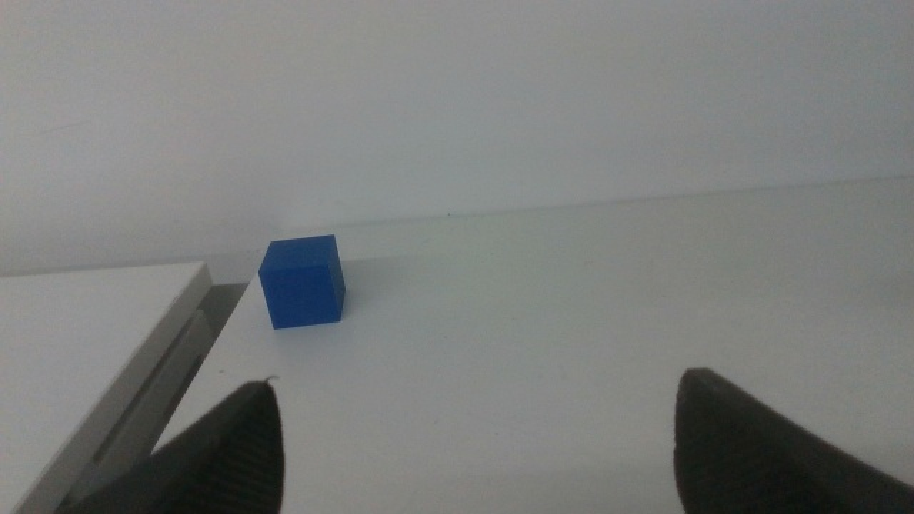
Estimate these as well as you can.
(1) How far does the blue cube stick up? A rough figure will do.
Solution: around 5 cm
